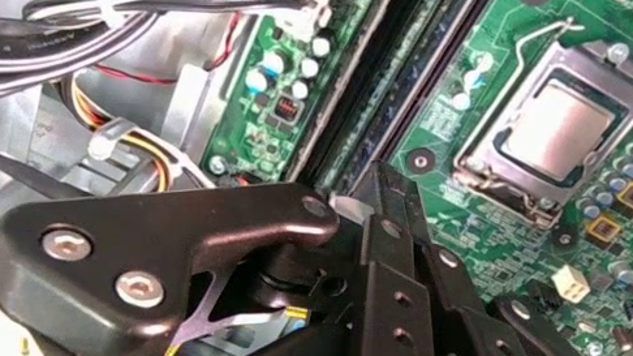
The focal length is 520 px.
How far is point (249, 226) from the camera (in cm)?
10.1
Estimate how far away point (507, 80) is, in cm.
19.1
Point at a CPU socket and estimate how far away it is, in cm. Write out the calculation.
Location: (538, 145)
Opposite edges: (493, 200), (608, 61)
Apparent span = sqrt((608 - 493)^2 + (200 - 61)^2) = 180 px
Real span: about 6.7 cm
Distance from the camera = focal length * real span / apparent span = 520 * 6.7 / 180 = 19.4 cm
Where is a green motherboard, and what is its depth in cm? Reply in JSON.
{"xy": [616, 47], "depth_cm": 18.2}
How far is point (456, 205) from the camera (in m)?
0.223
